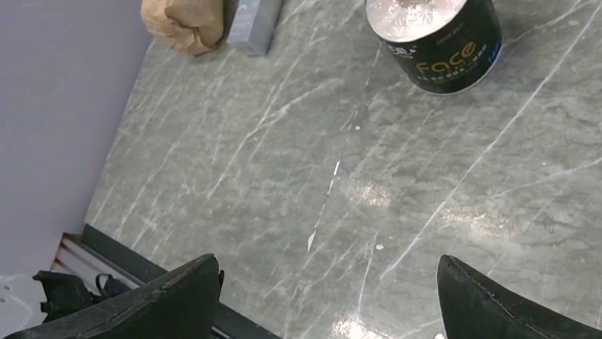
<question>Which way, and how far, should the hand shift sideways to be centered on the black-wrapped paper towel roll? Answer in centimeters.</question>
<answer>Should be 7.7 cm to the right.</answer>
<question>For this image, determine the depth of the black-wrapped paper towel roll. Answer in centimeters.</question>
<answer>Its depth is about 33.2 cm.</answer>
